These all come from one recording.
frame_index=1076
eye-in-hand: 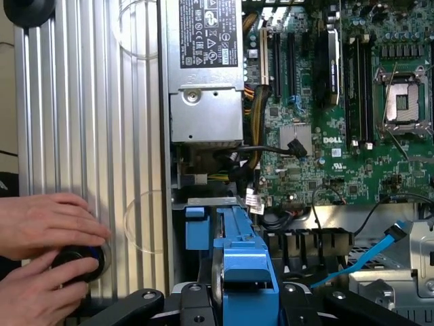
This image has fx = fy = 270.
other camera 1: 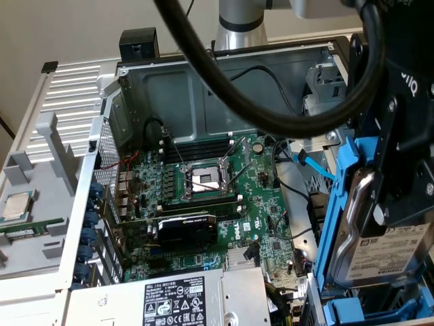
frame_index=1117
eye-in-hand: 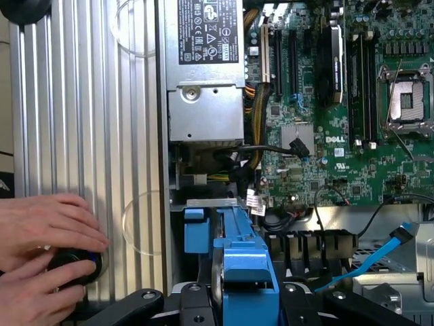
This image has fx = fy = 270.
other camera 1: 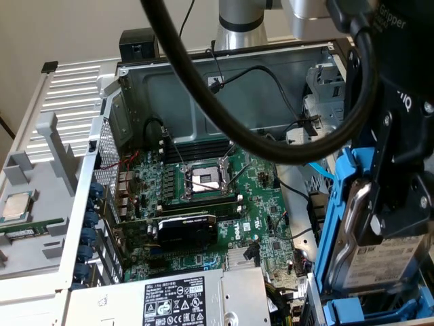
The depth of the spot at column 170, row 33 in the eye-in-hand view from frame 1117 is 22.3 cm.
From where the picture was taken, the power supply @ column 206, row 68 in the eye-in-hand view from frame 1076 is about 23.3 cm away.
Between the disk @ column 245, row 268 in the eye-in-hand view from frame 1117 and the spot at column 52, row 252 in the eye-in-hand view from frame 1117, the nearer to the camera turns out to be the disk @ column 245, row 268 in the eye-in-hand view from frame 1117.
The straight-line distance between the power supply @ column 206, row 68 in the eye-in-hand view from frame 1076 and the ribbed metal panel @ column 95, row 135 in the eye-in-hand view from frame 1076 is 25.0 cm.
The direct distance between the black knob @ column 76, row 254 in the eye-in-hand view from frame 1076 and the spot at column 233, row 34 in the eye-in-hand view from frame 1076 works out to 33.0 cm.
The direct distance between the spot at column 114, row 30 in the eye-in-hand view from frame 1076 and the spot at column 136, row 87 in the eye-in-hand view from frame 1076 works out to 9.5 cm.
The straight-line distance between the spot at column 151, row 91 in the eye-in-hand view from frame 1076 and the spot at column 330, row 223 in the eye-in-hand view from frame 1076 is 33.4 cm.
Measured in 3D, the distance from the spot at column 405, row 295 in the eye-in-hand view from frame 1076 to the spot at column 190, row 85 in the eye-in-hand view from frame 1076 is 32.8 cm.
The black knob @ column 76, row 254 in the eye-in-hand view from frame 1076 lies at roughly 35.3 cm from the camera.
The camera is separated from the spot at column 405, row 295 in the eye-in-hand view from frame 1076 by 30.0 cm.
